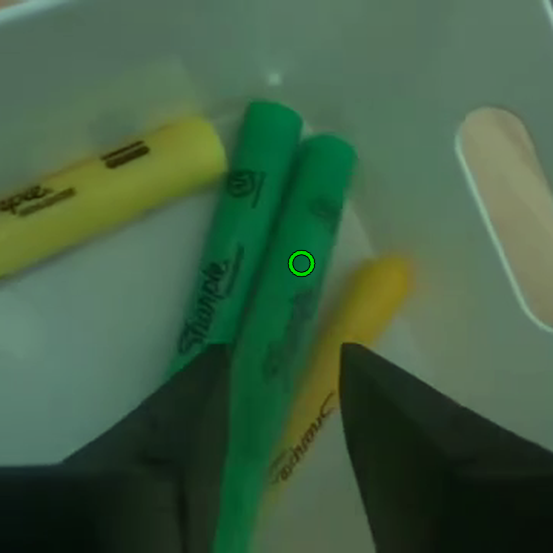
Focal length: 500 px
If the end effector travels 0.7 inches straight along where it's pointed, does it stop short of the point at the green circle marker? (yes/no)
Yes.
